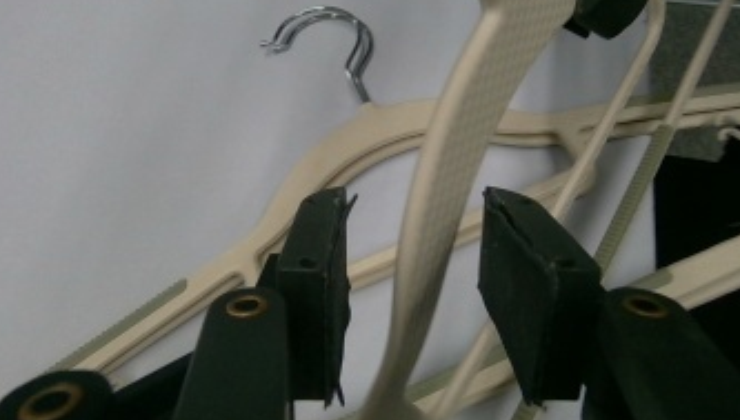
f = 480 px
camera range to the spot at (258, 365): 6.2 centimetres
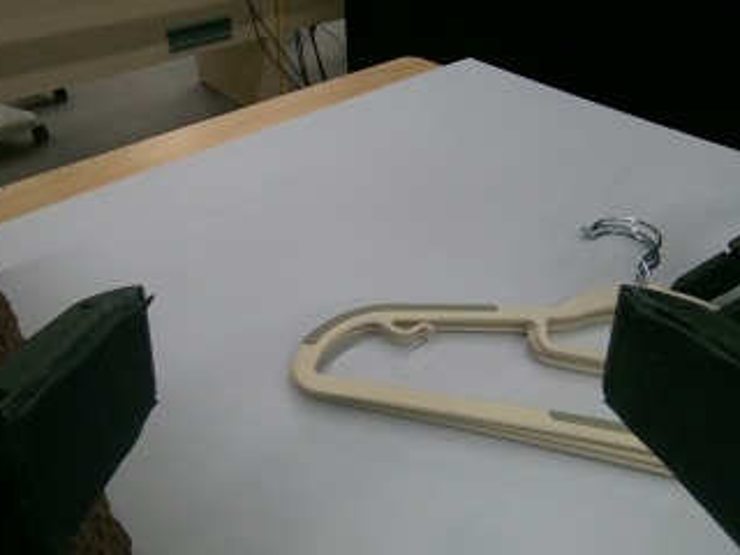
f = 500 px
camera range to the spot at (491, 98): 58.8 centimetres
